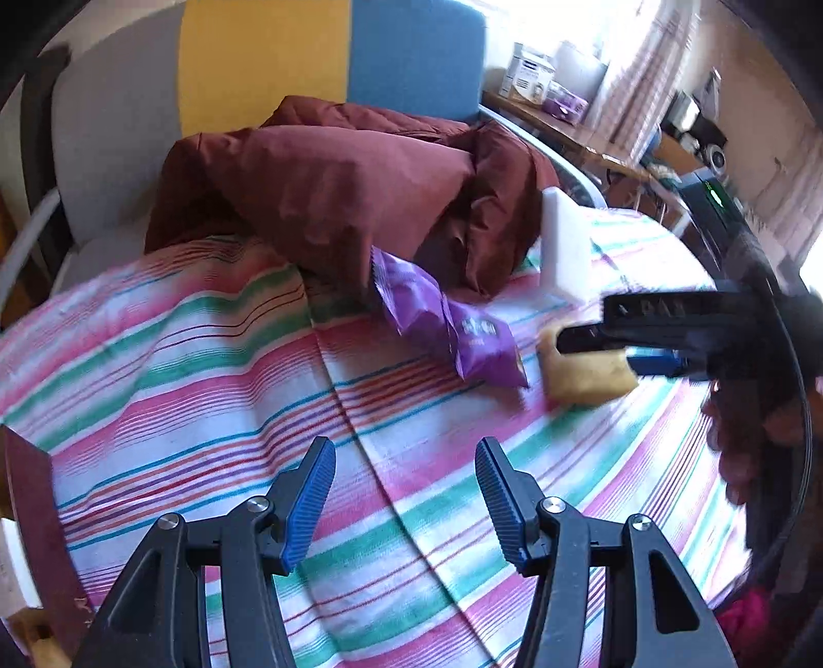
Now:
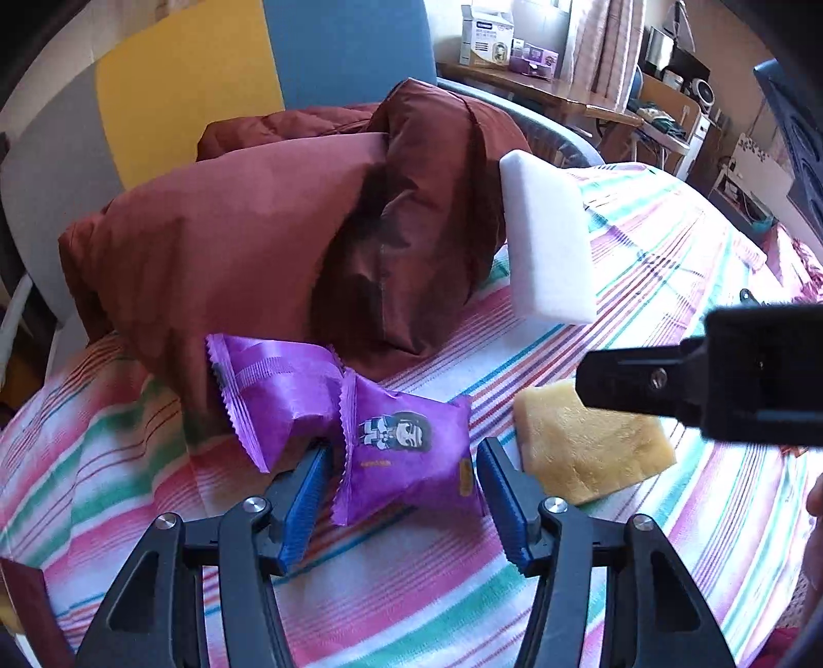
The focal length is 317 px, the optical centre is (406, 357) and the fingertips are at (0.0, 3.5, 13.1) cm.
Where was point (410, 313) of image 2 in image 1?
[480, 270]
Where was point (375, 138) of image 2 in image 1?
[466, 155]
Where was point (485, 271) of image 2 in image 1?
[521, 259]
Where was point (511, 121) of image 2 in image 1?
[550, 164]
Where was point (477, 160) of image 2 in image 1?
[530, 187]
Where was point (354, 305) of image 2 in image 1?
[448, 256]
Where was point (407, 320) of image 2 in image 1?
[477, 274]
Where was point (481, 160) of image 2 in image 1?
[533, 188]
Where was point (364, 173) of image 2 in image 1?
[463, 177]
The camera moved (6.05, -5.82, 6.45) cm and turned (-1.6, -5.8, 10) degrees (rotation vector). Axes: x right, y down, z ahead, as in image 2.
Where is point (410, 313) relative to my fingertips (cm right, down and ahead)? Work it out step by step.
Same point in image 1: (480, 270)
Lens distortion: small
Without the rotation = (480, 270) rotated by (1.6, 5.8, -10) degrees = (498, 243)
Parallax in x = 498 - 410 = 88 px
Pixels from centre = 498 - 406 = 92 px
Depth = (focal length * move right - pixels from centre * move ahead) / parallax = (317 * 6.05 - 92 * 6.45) / 88 = (1917.85 - 593.4) / 88 = 1324.45 / 88 = 15.1 cm
Right of the camera = (x - centre x) * depth / focal length = (410 - 406) * 15.1 / 317 = 0.2 cm
Down from the camera = (y - centre y) * depth / focal length = (313 - 357) * 15.1 / 317 = -2.1 cm
Offset = (right, down, depth) - fingertips = (0.2, -2.1, 15.1) - (0.0, 3.5, 13.1) = (0.2, -5.6, 2.0) cm
Between the fingers? no
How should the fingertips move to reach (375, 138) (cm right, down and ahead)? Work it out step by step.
Same point in image 1: (466, 155)
Lens distortion: too large to triangulate
Depth: about 14.6 cm
Right of the camera: about -1.7 cm
Down from the camera: about -12.3 cm
Offset = (right, down, depth) - fingertips = (-1.7, -12.3, 14.6) - (0.0, 3.5, 13.1) = (-1.7, -15.8, 1.5) cm
Between the fingers? no
